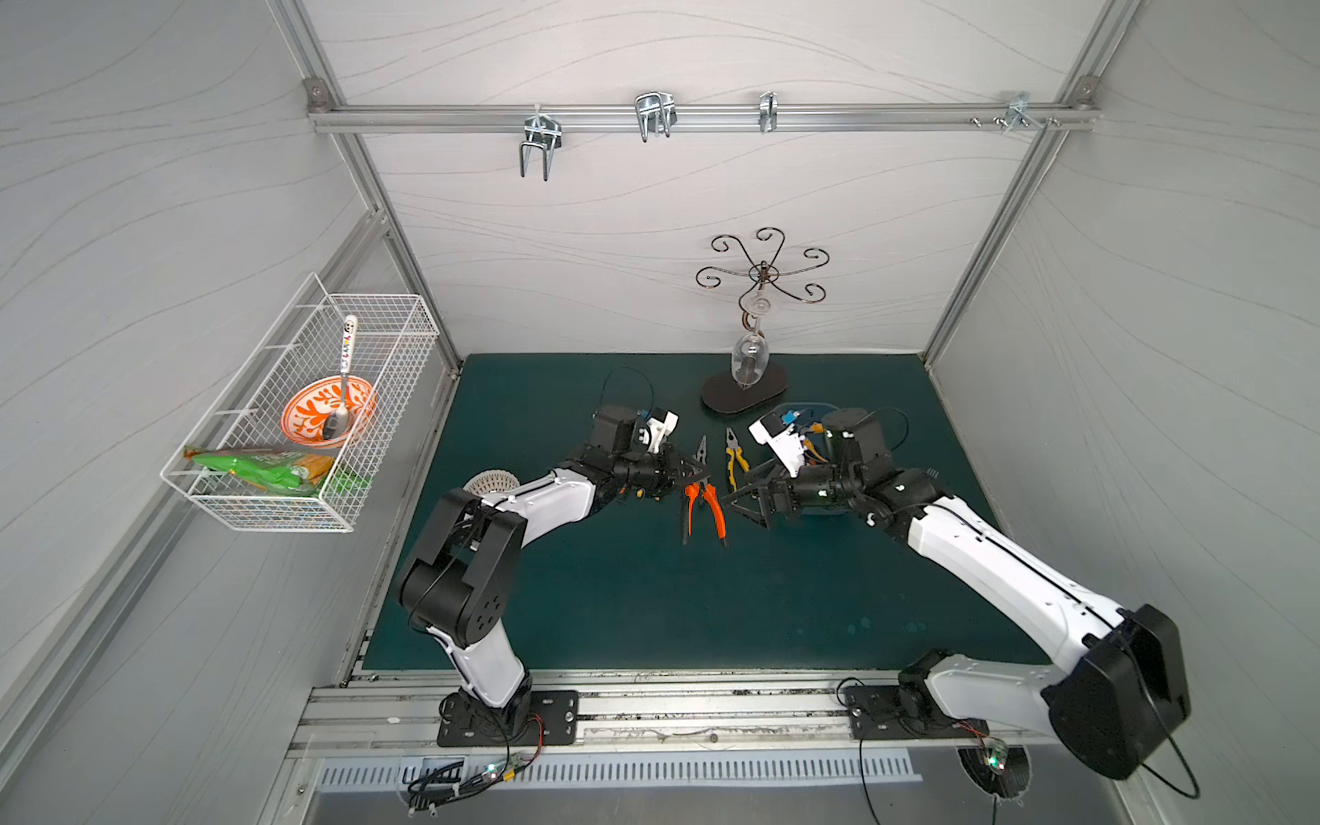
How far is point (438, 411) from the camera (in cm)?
119.8
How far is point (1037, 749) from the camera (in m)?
0.73
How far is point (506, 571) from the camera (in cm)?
48.8
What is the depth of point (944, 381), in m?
1.26
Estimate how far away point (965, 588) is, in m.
0.53
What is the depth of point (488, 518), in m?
0.52
